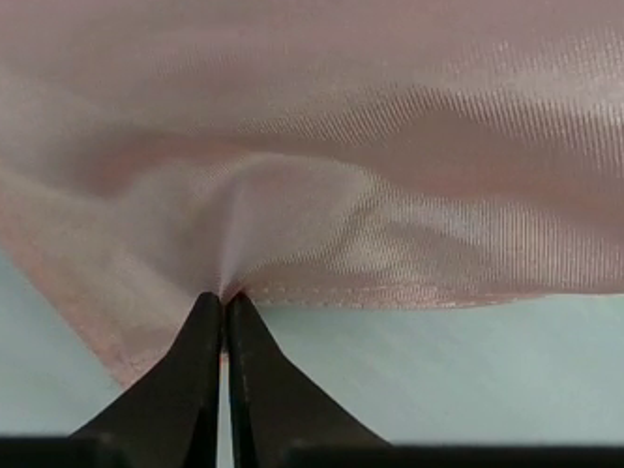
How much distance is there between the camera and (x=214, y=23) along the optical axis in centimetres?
11.5

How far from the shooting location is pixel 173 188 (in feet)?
0.442

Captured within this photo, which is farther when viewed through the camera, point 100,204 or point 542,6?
point 100,204

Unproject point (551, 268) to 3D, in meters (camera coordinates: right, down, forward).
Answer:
(0.040, 0.006, 0.127)

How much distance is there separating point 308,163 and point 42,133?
0.165 ft

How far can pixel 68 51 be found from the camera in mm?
122

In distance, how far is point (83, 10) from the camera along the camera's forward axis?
4.62 inches

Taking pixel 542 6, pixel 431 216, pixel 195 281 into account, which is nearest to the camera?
pixel 542 6

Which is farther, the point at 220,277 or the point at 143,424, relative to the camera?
the point at 220,277

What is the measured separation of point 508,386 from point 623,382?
20 mm

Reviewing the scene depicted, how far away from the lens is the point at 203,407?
0.296ft

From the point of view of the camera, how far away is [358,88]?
11.4 cm

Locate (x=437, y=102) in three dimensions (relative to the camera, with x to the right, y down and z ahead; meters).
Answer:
(0.018, -0.020, 0.112)

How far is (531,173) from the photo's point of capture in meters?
0.117

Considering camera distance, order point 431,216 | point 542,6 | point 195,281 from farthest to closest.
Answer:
point 195,281
point 431,216
point 542,6

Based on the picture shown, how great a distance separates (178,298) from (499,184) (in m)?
0.067

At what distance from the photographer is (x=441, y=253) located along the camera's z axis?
12.9 cm

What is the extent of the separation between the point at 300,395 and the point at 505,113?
51mm

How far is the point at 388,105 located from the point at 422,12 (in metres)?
0.015

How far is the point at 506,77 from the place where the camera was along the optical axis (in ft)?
0.355

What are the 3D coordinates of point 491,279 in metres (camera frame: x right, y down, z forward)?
(0.031, 0.008, 0.130)

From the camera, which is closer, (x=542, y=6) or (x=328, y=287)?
(x=542, y=6)
